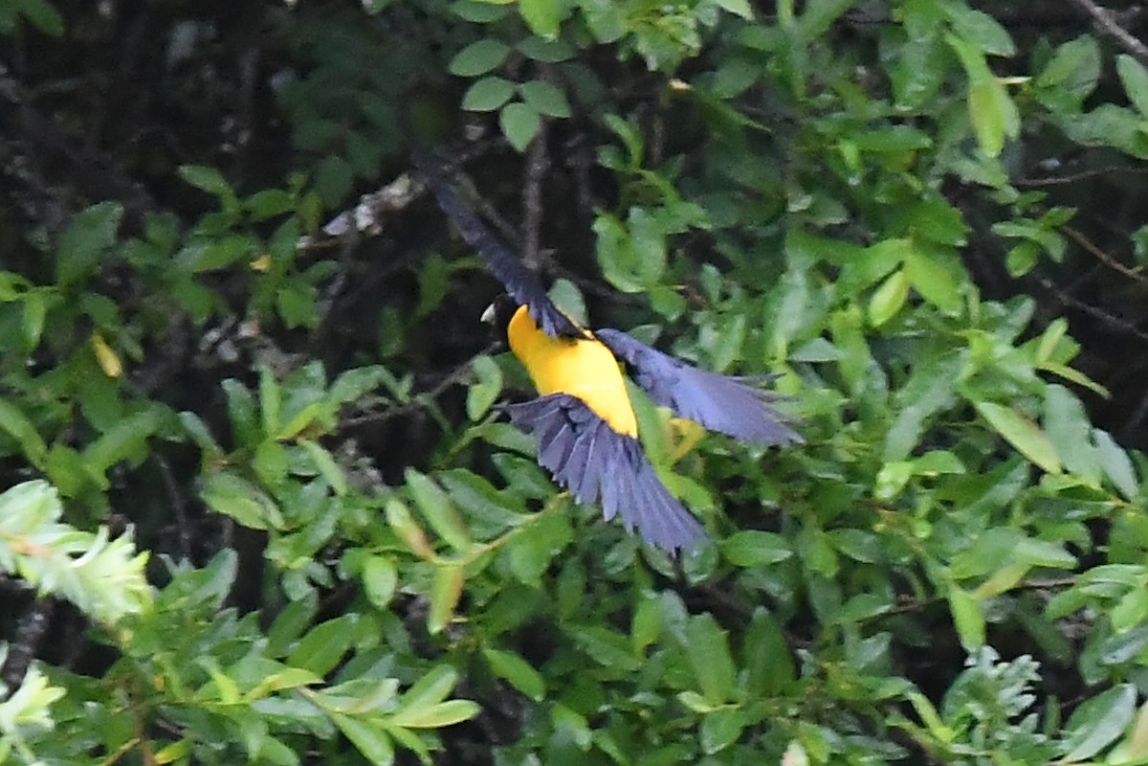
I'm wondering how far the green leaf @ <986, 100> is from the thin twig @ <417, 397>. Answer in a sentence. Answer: The distance is about 0.278 m.
